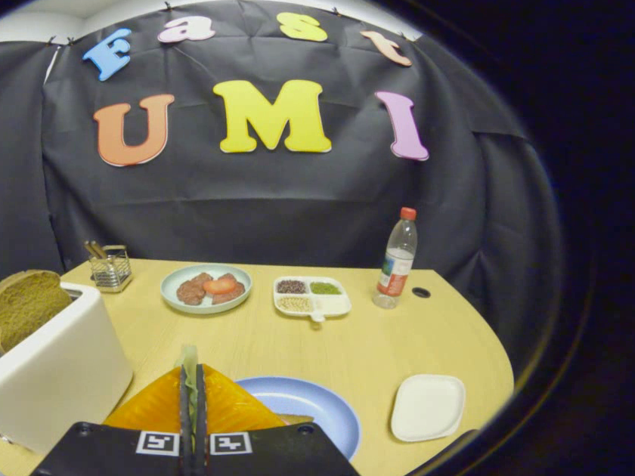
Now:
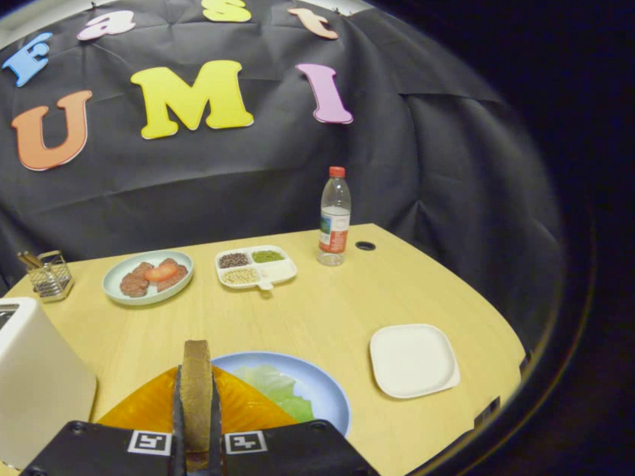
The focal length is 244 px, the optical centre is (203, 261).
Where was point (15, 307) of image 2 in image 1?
[78, 293]
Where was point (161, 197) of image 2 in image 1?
[233, 212]
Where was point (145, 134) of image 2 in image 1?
[224, 146]
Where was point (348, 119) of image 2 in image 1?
[424, 155]
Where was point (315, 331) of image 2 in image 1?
[352, 368]
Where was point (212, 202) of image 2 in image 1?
[282, 224]
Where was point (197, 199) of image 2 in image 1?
[268, 219]
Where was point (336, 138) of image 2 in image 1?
[410, 175]
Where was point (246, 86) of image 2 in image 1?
[325, 110]
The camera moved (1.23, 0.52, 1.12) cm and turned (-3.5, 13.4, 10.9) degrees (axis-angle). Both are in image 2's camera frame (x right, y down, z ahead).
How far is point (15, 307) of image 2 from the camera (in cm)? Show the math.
Same point in image 1: (78, 293)
Lens distortion: too large to triangulate
Estimated depth ≈ 19.2 cm
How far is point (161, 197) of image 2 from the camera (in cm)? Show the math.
Same point in image 1: (233, 212)
Lens distortion: too large to triangulate
Estimated depth ≈ 73.2 cm
